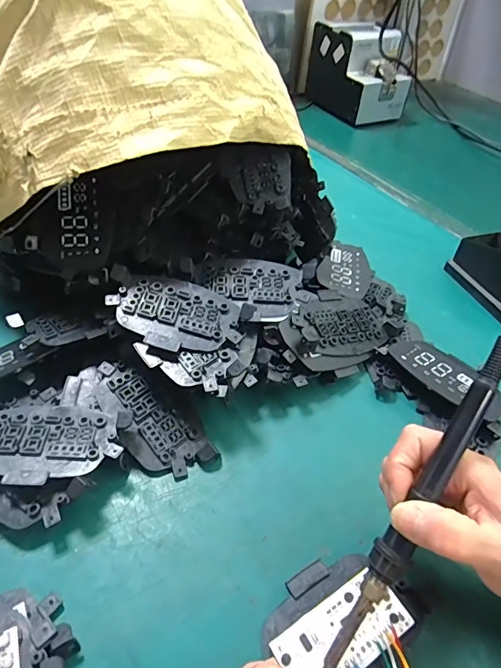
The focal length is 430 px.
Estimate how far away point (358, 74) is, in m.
0.83
